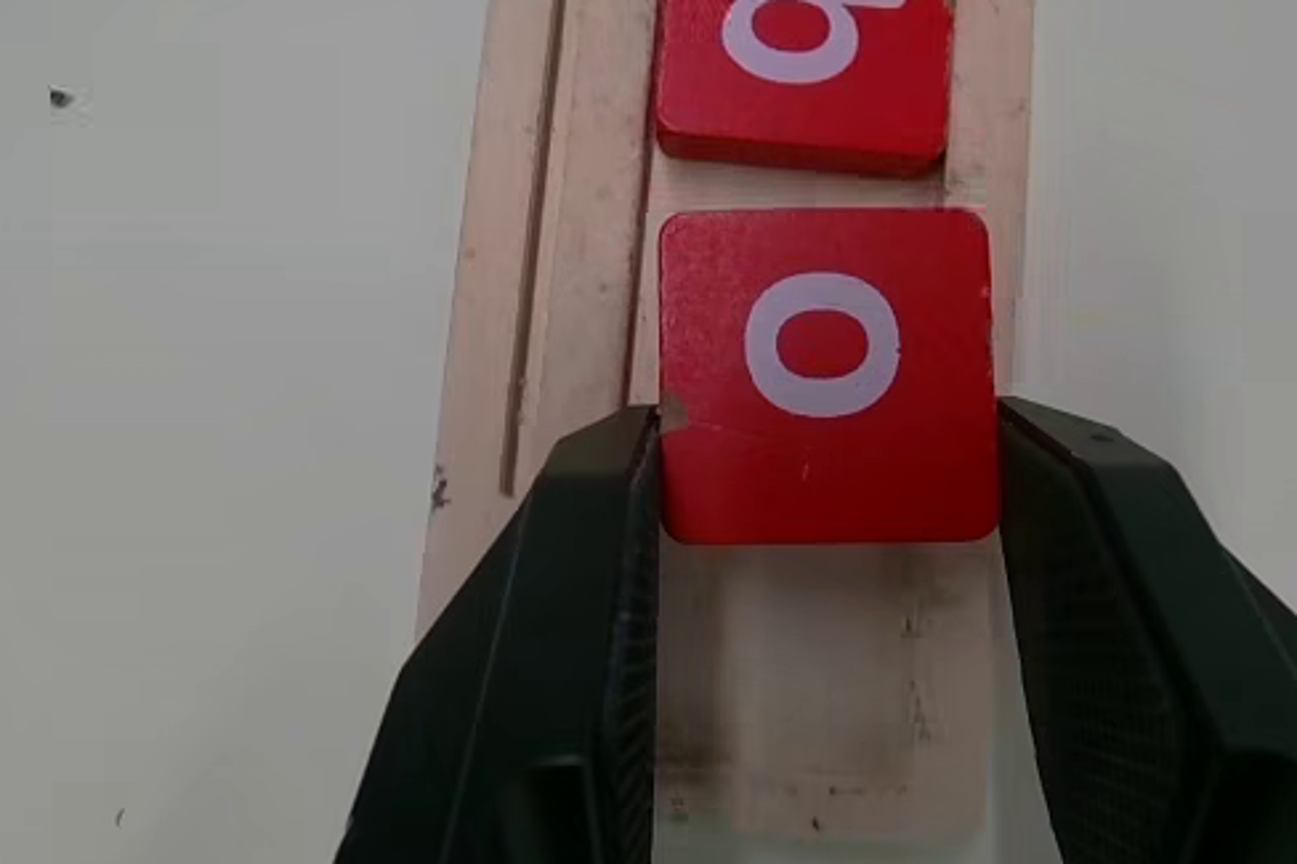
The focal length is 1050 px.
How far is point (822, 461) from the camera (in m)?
0.092
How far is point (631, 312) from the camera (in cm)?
11.1
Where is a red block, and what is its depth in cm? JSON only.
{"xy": [827, 394], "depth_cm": 9.3}
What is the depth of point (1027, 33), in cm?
12.0
